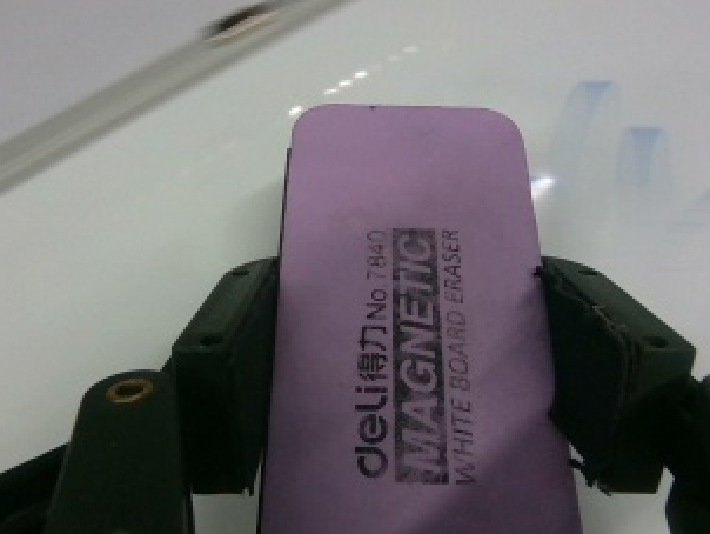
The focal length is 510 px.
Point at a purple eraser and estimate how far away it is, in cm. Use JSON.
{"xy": [417, 474], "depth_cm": 7.5}
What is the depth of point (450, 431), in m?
0.08
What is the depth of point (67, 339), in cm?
13.0
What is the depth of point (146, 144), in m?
0.15
